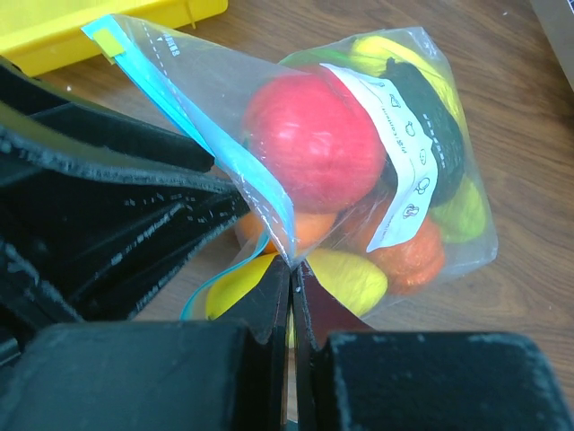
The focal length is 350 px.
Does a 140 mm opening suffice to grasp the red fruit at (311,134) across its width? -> Yes.
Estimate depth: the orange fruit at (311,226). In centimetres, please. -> 16.1 cm.
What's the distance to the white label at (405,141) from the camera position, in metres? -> 0.183 m.
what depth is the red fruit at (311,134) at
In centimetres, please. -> 15.9 cm.
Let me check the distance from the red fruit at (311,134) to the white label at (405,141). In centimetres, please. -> 5.5 cm.
